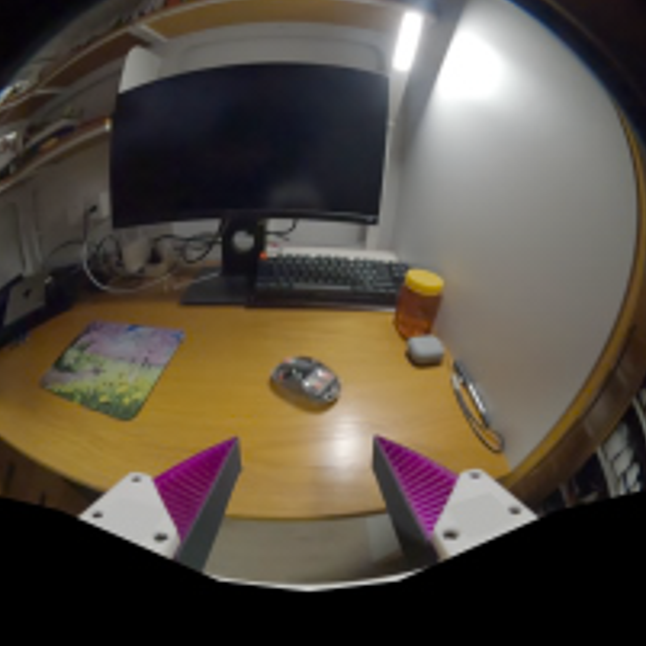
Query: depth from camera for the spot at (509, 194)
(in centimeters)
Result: 30.2 cm
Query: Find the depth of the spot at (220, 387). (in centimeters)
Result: 37.8 cm
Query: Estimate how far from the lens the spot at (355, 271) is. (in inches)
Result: 24.0 in
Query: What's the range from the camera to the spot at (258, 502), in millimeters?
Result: 246 mm
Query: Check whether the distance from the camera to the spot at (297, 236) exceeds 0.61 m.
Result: yes
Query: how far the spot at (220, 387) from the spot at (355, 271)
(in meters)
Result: 0.379 m
